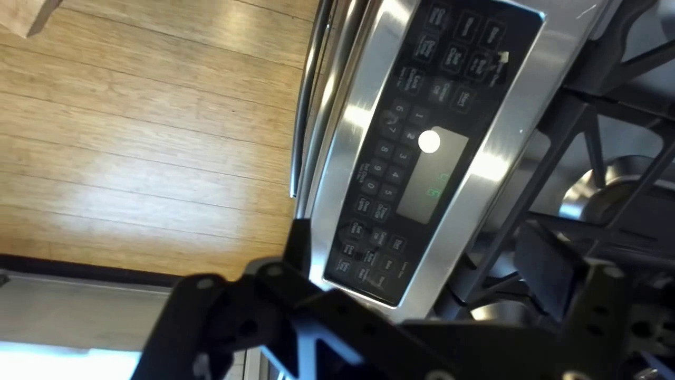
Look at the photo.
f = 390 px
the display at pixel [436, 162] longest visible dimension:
8.9 cm
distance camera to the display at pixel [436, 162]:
33.3 cm
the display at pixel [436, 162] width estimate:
3.2 cm
